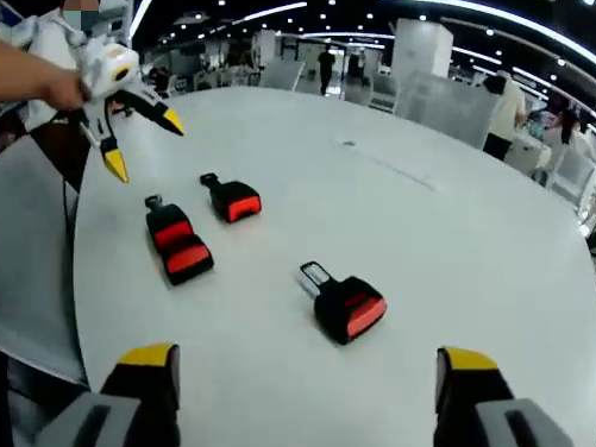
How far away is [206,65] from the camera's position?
5.301m

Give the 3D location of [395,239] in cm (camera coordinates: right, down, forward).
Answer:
(12.6, 2.0, 30.7)

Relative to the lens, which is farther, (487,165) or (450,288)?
(487,165)

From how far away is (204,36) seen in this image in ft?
16.191

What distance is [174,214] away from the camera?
0.899 ft

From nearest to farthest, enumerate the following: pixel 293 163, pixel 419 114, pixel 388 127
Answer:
pixel 293 163, pixel 388 127, pixel 419 114

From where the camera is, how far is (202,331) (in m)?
0.191

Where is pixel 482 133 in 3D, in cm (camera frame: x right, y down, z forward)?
(74.3, -37.8, 77.2)

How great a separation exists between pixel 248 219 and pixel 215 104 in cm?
98.3

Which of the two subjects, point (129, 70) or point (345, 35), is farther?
point (345, 35)

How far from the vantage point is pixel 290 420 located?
0.137 metres

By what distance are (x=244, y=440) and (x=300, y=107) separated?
1.063 meters

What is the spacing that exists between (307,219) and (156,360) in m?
0.267

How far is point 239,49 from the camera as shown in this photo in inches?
212.73

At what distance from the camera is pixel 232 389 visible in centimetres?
15.3

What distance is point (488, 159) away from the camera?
722mm

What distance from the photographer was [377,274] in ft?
0.844

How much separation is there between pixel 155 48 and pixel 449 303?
727.6 cm

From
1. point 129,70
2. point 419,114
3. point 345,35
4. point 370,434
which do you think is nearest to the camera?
point 370,434

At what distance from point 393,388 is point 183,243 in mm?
235

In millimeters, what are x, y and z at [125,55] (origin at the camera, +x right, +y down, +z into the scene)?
(-211, -214, 203)

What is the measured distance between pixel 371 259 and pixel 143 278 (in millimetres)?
255

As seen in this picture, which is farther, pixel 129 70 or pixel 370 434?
pixel 129 70
